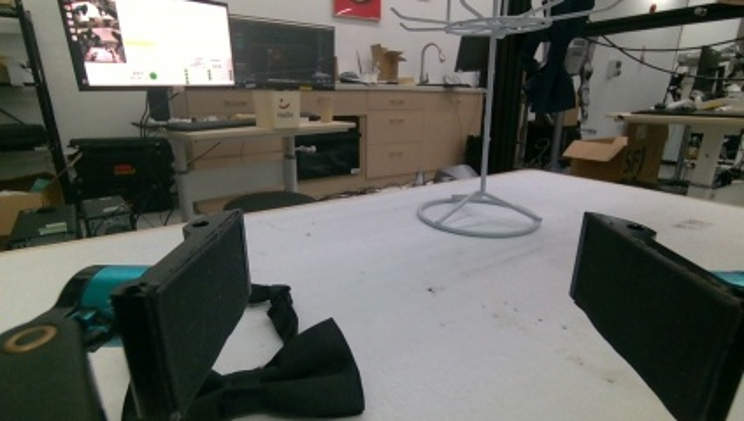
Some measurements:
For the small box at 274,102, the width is 7in.
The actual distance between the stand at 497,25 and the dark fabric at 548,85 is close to 3in.
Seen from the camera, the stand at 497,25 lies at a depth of 15in.
